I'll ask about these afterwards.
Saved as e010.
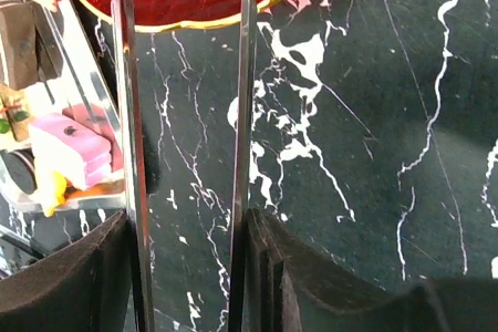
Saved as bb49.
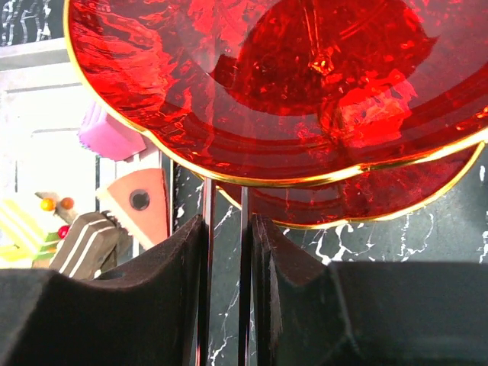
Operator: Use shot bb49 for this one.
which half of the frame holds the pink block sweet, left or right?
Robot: Left.
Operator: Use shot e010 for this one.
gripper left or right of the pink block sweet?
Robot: Right.
